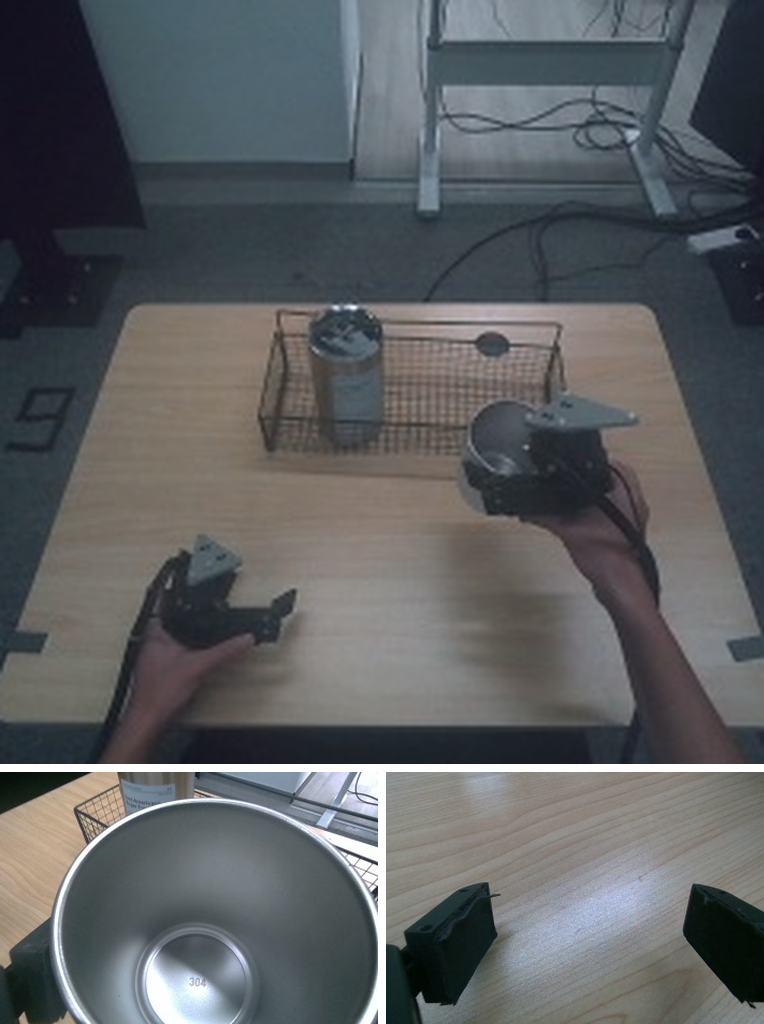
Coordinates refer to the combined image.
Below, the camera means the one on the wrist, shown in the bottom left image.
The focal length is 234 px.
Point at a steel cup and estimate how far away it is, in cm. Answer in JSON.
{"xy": [216, 922], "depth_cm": 12.6}
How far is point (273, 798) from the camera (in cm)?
170.5
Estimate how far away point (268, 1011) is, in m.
0.097
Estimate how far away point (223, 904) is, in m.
0.116
